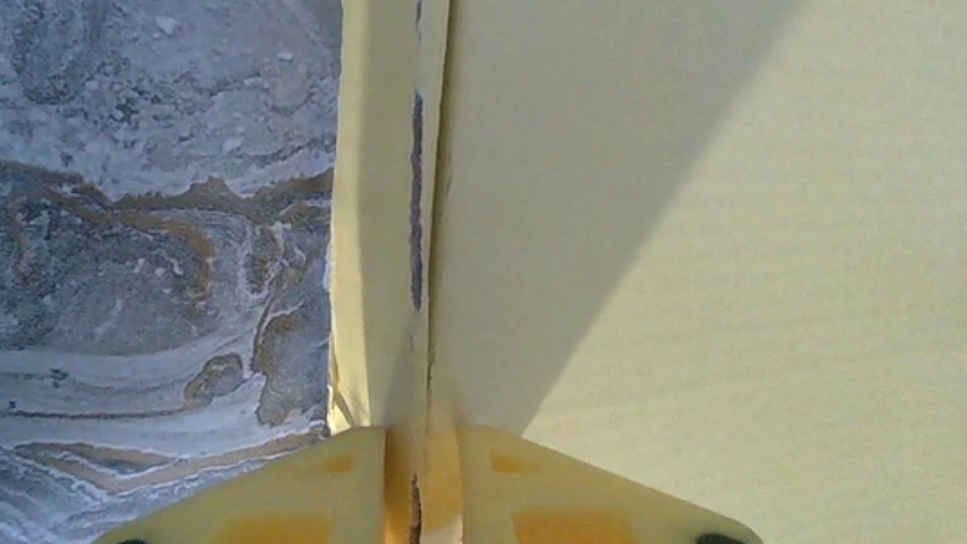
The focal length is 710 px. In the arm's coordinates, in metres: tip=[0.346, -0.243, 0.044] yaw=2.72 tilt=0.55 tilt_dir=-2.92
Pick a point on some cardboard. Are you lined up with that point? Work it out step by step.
Cardboard: pixel (693, 71)
Going straight down, the gripper lands at: (359, 408)
Error right in the image ≈ 0.059 m
Error up in the image ≈ 0.053 m
Image right, in the arm's axes = (cos(yaw), sin(yaw)) = (cos(2.72), sin(2.72)) = (-0.912, 0.409)
Image up, in the arm's axes = (-sin(yaw), cos(yaw)) = (-0.409, -0.912)
Move = error right · image right + error up · image up = 0.059 · (-0.912, 0.409) + 0.053 · (-0.409, -0.912) = (-0.075, -0.024) m
Target = tip + move = (0.346, -0.243) + (-0.075, -0.024) = (0.271, -0.267) m
Distance to move = √((-0.075)² + (-0.024)²) = 0.079 m
Lined up (within 0.02 m)? 0.079 ≥ 0.02, so no
